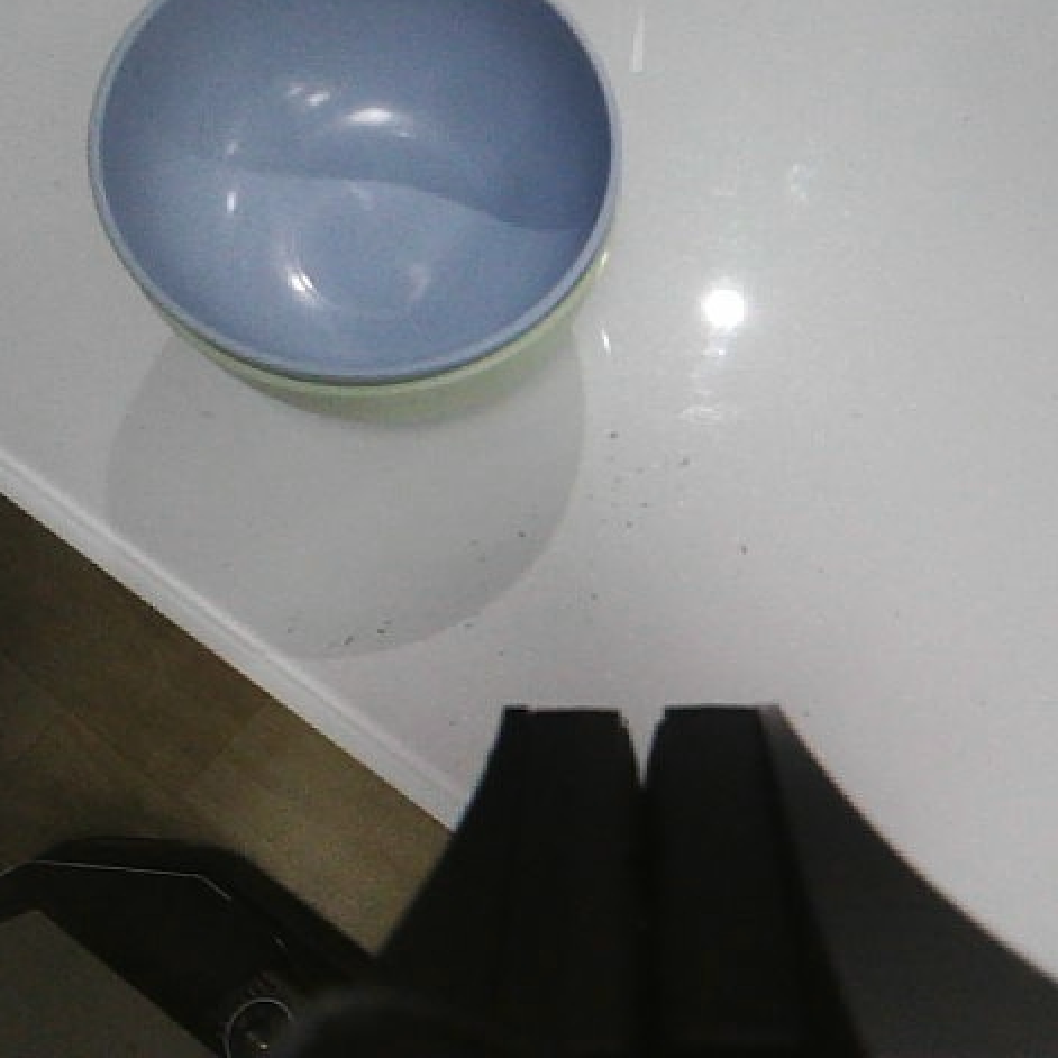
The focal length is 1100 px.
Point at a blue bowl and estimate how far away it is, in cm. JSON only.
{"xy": [356, 176], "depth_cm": 34.5}
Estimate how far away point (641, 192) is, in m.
0.377
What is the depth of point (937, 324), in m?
0.360
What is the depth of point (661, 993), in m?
0.077
